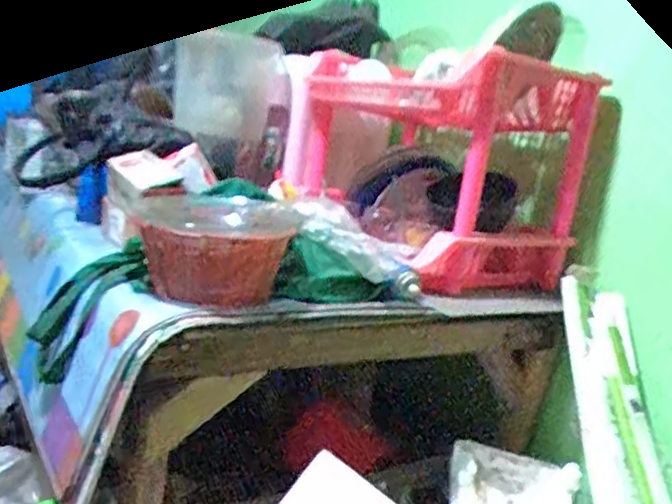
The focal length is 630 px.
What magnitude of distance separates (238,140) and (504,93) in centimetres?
54.4

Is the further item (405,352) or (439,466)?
(439,466)

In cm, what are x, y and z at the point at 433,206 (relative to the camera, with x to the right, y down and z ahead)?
(16.1, -7.5, 104.4)

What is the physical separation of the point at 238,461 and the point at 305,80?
67.5 cm

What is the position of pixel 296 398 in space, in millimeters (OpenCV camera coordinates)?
(-52, 195, 842)

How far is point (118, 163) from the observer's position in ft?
3.49

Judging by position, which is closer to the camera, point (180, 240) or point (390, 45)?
point (180, 240)

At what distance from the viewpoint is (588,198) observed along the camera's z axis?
1.02 m

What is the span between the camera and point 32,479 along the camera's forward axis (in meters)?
1.00

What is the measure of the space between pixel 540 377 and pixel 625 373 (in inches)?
5.89

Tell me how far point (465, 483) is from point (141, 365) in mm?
528

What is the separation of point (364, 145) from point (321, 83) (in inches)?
6.70

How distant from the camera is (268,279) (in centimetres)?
80.4

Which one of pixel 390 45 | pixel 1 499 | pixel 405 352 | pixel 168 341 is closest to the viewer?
pixel 168 341

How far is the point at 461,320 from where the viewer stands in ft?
3.02

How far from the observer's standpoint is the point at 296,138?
1.17m

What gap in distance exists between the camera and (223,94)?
109.8 centimetres

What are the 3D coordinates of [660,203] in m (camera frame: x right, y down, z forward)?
(0.490, -0.073, 0.958)

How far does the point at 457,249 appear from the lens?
36.15 inches

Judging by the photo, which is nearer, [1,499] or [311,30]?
[1,499]

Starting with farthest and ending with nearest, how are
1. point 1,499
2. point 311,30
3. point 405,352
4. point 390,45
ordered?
1. point 390,45
2. point 311,30
3. point 1,499
4. point 405,352

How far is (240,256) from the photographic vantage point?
2.422ft

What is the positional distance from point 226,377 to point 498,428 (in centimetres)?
52.7
